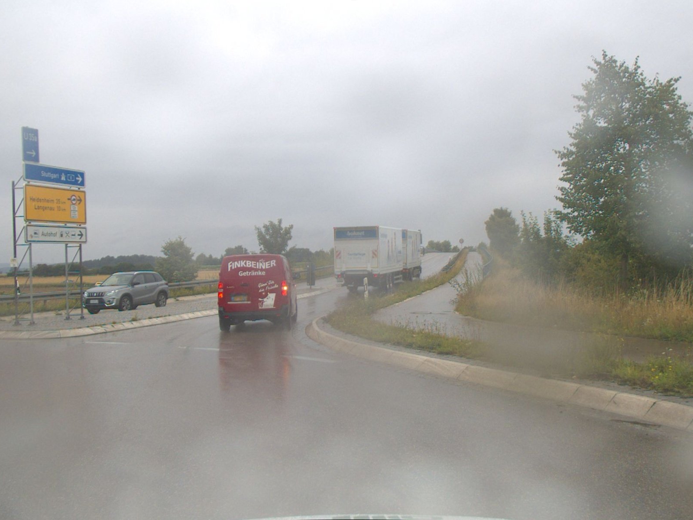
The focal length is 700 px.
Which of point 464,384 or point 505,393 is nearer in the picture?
point 505,393

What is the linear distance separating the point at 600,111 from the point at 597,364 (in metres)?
10.1

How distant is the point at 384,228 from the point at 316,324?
21.7 meters

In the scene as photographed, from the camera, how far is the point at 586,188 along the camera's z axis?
63.6ft

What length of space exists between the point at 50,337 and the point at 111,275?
13.7 ft

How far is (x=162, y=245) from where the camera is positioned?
162ft

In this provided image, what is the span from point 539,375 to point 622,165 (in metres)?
11.6

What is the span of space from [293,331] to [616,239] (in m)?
8.05

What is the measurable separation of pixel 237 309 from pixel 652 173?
34.5 ft

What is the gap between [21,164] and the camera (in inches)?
760

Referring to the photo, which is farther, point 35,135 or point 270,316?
point 35,135

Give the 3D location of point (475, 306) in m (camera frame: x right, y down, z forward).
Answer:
(3.58, 1.22, 19.36)

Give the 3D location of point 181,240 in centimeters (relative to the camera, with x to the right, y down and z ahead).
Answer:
(-1168, -131, 4952)

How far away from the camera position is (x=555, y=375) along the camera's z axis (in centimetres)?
837

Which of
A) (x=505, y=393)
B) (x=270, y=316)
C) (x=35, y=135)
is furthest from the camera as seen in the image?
(x=35, y=135)

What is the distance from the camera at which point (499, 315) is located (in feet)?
54.1

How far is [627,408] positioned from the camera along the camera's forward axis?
7.08 metres

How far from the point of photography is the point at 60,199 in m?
20.4

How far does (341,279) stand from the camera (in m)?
38.3

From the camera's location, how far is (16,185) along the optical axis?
19357mm

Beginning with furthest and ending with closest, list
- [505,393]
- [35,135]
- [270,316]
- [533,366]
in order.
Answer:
1. [35,135]
2. [270,316]
3. [533,366]
4. [505,393]

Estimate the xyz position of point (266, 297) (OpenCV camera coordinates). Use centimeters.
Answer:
(-198, 88, 1736)
